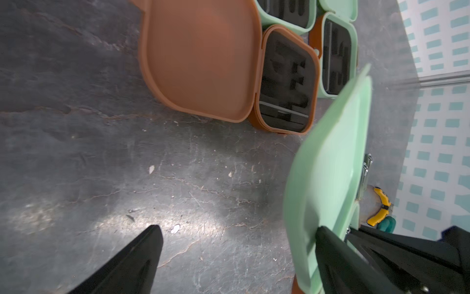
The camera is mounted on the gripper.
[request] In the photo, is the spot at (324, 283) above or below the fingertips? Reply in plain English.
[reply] In the photo, the spot at (324, 283) is below the fingertips.
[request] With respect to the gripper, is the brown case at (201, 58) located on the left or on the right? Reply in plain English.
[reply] Hmm, left.
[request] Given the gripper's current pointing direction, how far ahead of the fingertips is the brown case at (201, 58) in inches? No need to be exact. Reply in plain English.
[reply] About 3 in along the axis.
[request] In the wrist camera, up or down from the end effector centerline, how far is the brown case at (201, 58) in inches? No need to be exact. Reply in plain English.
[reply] The brown case at (201, 58) is 3 in up.
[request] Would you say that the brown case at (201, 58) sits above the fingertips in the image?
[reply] Yes.
